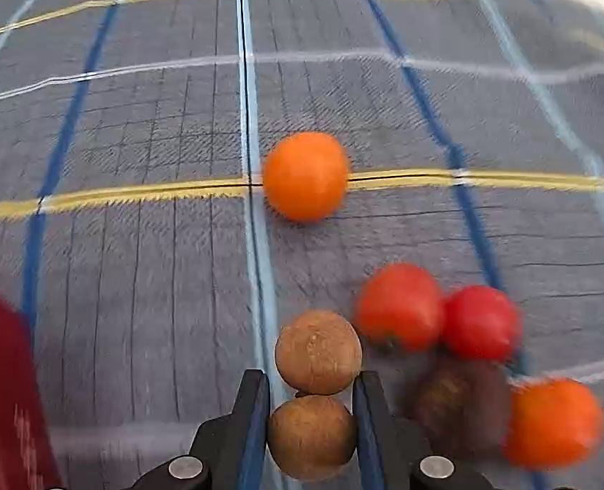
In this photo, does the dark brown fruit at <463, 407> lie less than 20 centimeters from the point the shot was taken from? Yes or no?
Yes.
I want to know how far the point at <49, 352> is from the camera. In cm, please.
15.3 centimeters.
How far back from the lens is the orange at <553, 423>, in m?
0.121 meters.
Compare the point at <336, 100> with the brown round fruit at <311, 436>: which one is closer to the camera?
The brown round fruit at <311, 436>.
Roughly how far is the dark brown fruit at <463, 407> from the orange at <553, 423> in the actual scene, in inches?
1.3 inches.
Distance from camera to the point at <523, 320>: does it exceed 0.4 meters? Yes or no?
No.
